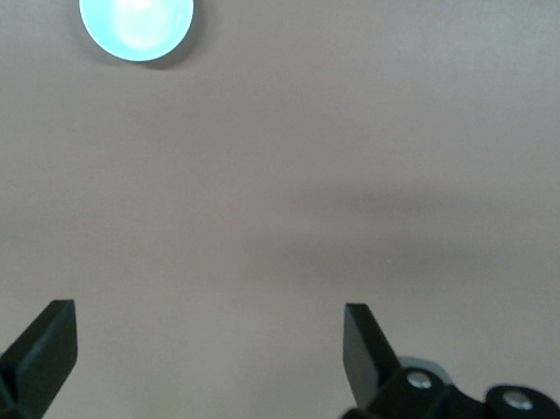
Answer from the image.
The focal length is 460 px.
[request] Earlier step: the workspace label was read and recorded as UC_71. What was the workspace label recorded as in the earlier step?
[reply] UC_71
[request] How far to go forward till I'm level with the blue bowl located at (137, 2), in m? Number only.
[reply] 0.379
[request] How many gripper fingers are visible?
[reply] Two fingers
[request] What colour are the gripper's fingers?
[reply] The gripper's fingers are black.
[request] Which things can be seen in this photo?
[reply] A round light blue dish, a plain greyish surface and two black gripper fingers are in view.
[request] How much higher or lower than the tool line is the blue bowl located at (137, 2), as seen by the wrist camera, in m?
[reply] up 0.182
